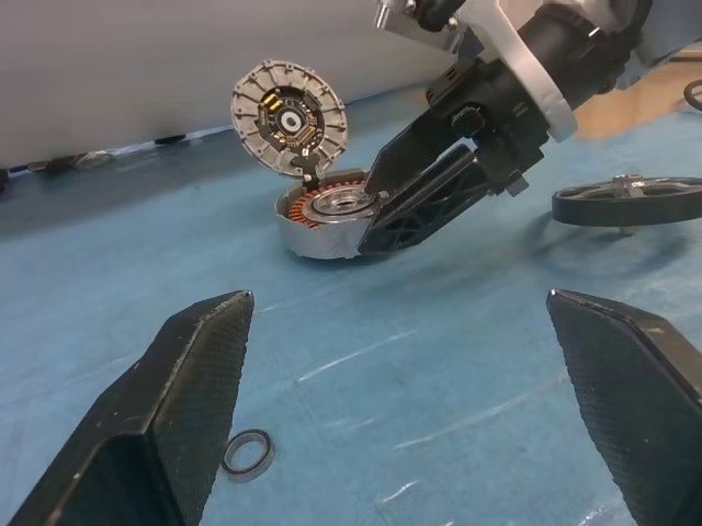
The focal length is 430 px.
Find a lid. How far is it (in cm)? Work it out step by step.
Pixel: (289, 115)
Edge pixels: (246, 76), (333, 163)
Apparent size = √((333 − 246)² + (163 − 76)²) = 123 px
Real size ≈ 8.8 cm
Depth = focal length × real size / apparent size = 430 × 8.8 / 123 = 30.8 cm
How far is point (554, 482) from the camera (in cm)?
13.8
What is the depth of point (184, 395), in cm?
6.9
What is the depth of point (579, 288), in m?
0.22
